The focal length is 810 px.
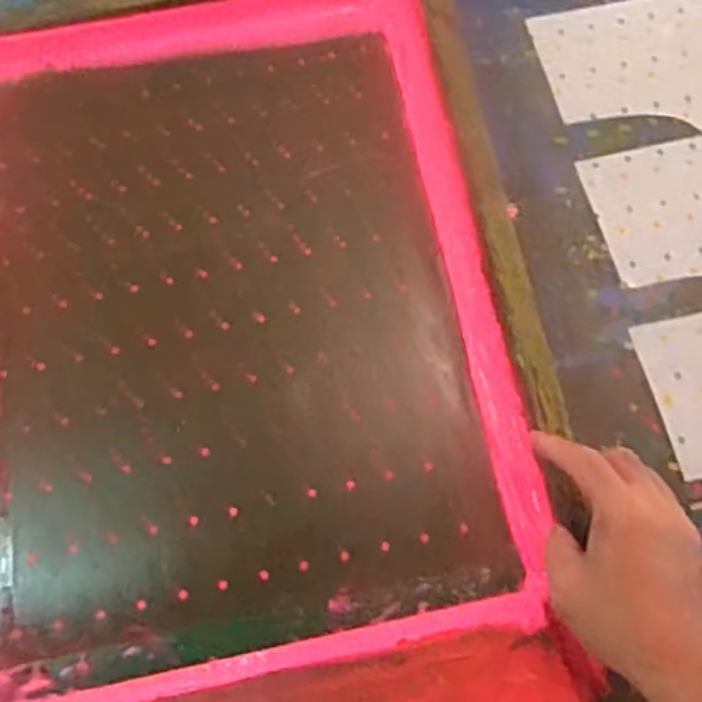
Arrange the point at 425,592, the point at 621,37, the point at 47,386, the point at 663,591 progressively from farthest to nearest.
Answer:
1. the point at 621,37
2. the point at 47,386
3. the point at 425,592
4. the point at 663,591

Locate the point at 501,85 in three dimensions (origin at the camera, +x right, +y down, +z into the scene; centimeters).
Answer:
(13.6, -24.2, 70.8)

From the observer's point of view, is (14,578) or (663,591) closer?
(663,591)

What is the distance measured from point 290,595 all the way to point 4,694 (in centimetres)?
20.1

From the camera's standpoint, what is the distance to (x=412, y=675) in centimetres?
52.9

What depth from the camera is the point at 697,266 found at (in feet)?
2.140

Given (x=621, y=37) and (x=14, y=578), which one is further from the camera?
(x=621, y=37)

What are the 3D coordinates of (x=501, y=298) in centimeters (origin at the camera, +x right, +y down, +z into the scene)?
(11.3, -4.1, 60.4)

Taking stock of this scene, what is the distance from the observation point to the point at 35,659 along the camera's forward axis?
1.908ft

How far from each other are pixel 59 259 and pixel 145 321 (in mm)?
96

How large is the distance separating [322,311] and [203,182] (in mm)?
158

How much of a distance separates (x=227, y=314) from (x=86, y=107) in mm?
244

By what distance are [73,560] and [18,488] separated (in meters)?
0.071

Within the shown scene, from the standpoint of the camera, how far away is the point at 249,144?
69.8 cm

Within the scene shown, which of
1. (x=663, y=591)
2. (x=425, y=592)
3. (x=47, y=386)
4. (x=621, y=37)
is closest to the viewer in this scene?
(x=663, y=591)

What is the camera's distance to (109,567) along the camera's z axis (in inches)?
23.53

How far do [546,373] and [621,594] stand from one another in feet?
0.528

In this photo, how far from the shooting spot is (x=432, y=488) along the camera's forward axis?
60.5 centimetres

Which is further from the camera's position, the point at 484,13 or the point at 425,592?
the point at 484,13

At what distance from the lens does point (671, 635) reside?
0.459 metres

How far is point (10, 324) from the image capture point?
0.663 m

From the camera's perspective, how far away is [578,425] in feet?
2.001

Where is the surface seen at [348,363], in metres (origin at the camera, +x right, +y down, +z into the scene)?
(-0.002, 0.007, 0.640)
